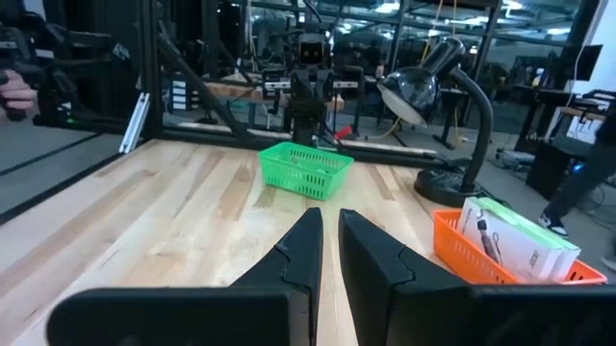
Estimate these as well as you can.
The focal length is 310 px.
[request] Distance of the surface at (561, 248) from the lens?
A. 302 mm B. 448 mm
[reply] A.
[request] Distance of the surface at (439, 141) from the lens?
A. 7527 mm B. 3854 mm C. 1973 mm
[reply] B.
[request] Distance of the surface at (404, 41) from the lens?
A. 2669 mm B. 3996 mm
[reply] B.
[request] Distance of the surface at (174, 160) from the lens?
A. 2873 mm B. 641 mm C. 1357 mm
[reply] B.
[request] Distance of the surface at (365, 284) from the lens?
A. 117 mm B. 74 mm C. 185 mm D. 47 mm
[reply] B.
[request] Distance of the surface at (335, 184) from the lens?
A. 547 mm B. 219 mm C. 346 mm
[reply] A.
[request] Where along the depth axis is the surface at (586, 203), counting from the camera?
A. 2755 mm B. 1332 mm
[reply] A.
